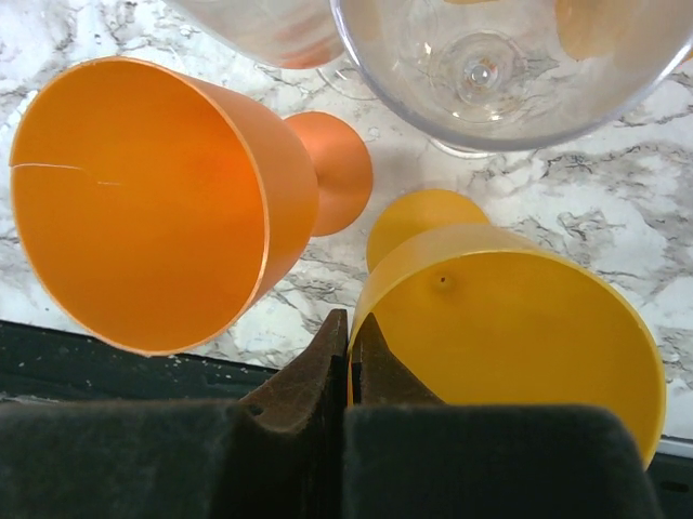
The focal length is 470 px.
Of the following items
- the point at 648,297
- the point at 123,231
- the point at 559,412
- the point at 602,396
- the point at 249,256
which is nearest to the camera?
the point at 559,412

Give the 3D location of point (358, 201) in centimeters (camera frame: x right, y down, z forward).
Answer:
(0.8, -3.5, 28.6)

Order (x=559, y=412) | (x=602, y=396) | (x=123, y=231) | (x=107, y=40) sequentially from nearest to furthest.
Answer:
(x=559, y=412), (x=602, y=396), (x=123, y=231), (x=107, y=40)

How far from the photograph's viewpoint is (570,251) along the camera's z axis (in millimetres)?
266

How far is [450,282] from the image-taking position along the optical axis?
17.9cm

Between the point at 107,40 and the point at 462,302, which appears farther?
the point at 107,40

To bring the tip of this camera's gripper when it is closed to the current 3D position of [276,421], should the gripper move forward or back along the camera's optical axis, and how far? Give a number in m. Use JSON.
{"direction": "back", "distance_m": 0.080}

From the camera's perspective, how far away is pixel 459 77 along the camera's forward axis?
25.3 centimetres

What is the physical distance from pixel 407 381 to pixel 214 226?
0.143m

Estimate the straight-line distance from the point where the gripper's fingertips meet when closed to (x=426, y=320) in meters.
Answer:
0.040

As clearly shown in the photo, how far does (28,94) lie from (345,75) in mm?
218

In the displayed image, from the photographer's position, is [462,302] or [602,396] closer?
[602,396]

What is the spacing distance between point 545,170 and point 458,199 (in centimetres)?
5.1

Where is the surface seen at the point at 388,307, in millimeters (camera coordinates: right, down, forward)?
(16, 18, 174)

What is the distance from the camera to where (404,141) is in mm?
273

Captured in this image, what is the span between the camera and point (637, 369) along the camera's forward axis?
0.384ft

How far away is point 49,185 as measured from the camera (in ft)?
0.487

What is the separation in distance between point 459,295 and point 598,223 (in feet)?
0.435

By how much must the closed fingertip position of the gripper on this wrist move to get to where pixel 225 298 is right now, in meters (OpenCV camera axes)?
(-0.045, -0.006, 0.016)

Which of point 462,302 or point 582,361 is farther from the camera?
point 462,302

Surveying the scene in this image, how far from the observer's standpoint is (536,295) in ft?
0.505

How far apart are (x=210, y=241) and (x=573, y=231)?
0.197 m

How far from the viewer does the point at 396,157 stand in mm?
276

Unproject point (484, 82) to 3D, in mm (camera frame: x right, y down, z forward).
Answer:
(75, -97, 252)

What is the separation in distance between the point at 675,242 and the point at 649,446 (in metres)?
0.187

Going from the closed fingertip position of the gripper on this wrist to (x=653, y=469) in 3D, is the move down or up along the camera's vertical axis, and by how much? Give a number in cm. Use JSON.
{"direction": "down", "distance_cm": 11.0}

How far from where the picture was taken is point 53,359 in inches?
14.75
